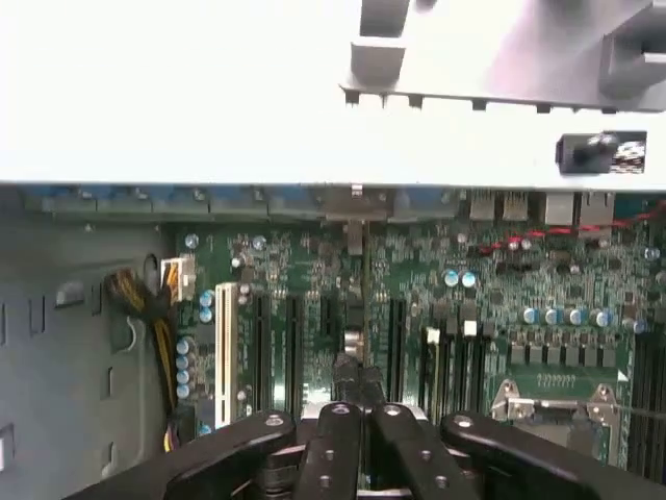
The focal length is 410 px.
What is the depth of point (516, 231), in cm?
23.6
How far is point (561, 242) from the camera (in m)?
0.236
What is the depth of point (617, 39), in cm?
22.9
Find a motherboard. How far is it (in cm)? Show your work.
Location: (497, 309)
Endpoints: (195, 296), (645, 333)
Apparent size = sqrt((645 - 195)^2 + (333 - 296)^2) = 452 px
Physical size: about 26.5 cm
Depth = focal length * physical size / apparent size = 410 * 26.5 / 452 = 24.0 cm
